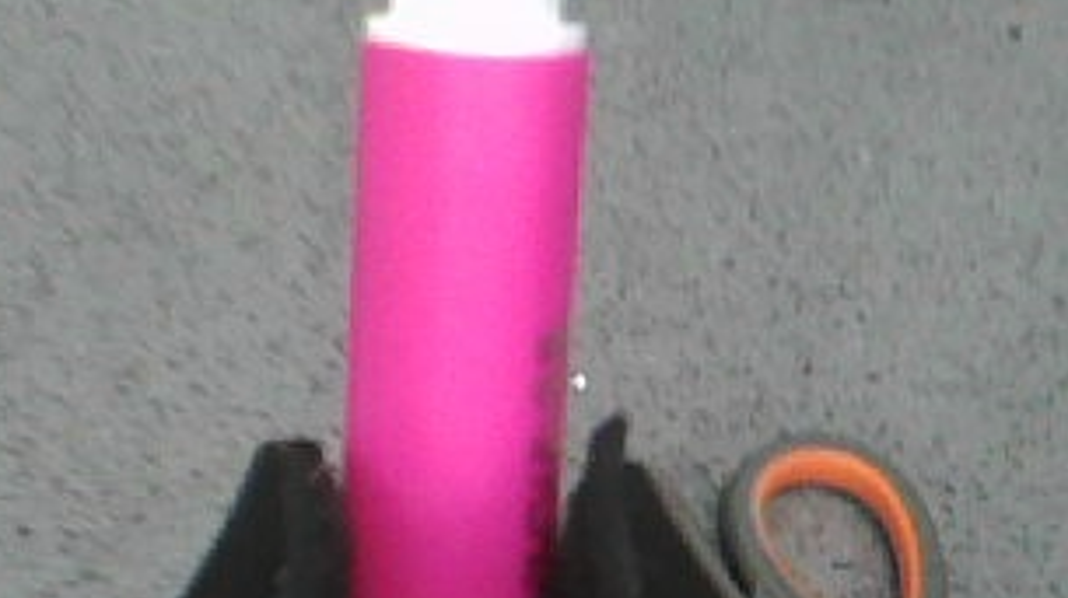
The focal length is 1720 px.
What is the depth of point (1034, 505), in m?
0.36
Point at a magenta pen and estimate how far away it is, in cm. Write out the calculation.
Pixel: (474, 57)
Edge pixels: (343, 470), (557, 481)
Apparent size = √((557 − 343)² + (481 − 470)²) = 214 px
Real size ≈ 1.3 cm
Distance = focal length × real size ÷ apparent size = 1720 × 1.3 ÷ 214 = 10.4 cm
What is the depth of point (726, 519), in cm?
34.2
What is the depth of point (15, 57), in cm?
44.2
